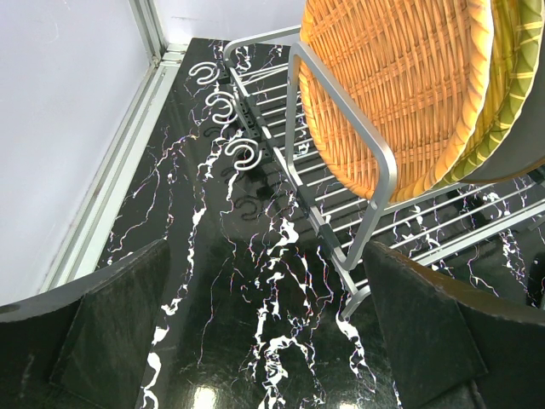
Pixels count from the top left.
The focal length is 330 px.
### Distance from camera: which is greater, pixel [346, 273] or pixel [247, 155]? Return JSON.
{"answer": "pixel [247, 155]"}

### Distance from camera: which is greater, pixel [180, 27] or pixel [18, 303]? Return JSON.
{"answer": "pixel [180, 27]"}

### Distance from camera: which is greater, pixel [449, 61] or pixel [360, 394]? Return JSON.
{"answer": "pixel [360, 394]"}

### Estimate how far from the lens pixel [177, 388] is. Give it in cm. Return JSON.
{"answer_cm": 34.9}

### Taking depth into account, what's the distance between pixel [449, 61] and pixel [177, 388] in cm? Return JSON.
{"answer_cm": 37.5}

